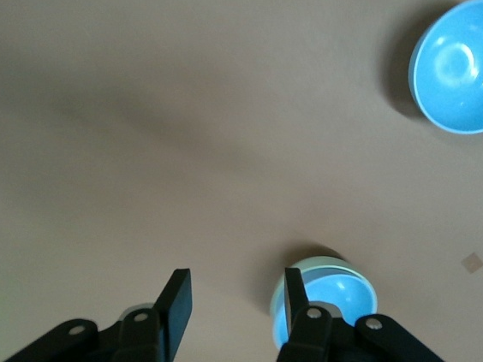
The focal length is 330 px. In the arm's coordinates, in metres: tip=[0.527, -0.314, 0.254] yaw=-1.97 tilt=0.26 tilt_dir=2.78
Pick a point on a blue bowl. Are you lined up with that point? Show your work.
Blue bowl: at (470, 62)
Spot straight below the gripper: (247, 139)
Error right in the image ≈ 0.258 m
Error up in the image ≈ 0.088 m
Image right, in the arm's axes = (cos(yaw), sin(yaw)) = (cos(-1.97), sin(-1.97)) = (-0.389, -0.921)
Image up, in the arm's axes = (-sin(yaw), cos(yaw)) = (0.921, -0.389)
Move = error right · image right + error up · image up = 0.258 · (-0.389, -0.921) + 0.088 · (0.921, -0.389) = (-0.019, -0.272) m
Target = tip + move = (0.527, -0.314) + (-0.019, -0.272) = (0.508, -0.586) m
Distance to move = √((-0.019)² + (-0.272)²) = 0.273 m
Lined up (within 0.02 m)? 0.273 ≥ 0.02, so no
